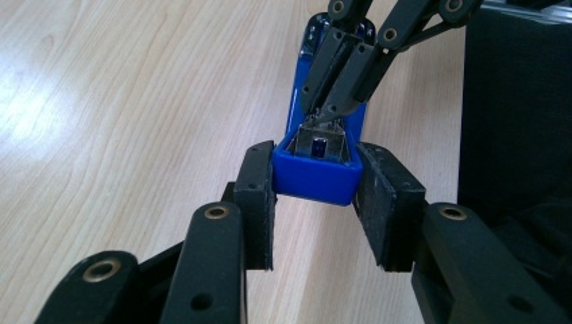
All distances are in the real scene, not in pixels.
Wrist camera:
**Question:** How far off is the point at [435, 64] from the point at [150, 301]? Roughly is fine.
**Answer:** 25 centimeters

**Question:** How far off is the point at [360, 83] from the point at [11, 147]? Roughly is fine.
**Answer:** 25 centimeters

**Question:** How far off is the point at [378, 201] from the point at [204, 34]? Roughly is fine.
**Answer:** 23 centimeters

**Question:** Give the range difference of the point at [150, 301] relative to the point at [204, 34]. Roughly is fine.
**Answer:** -19 centimeters

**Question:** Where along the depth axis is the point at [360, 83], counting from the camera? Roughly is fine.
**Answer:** 12 centimeters

